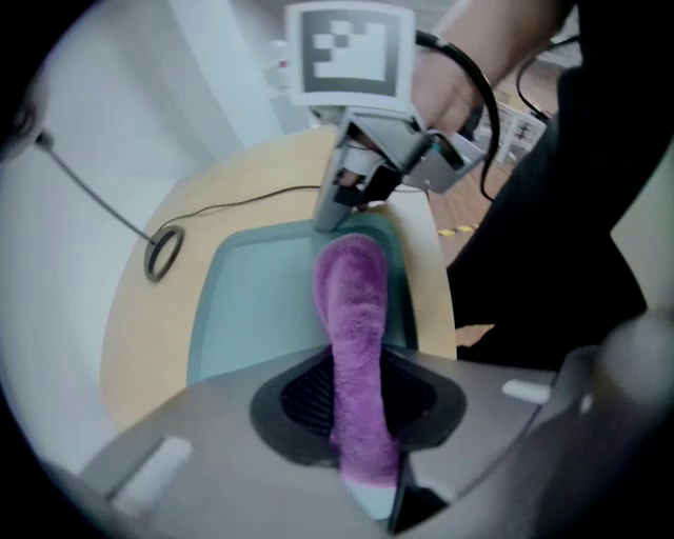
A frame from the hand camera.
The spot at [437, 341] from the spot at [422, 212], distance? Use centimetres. 14.2 cm or so.
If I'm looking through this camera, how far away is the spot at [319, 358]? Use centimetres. It's 8.6 cm away.
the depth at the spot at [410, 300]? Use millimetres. Maybe 130 mm.
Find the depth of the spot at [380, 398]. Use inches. About 3.5 in from the camera.
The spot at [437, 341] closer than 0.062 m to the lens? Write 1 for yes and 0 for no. 0
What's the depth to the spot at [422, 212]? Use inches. About 6.8 in.
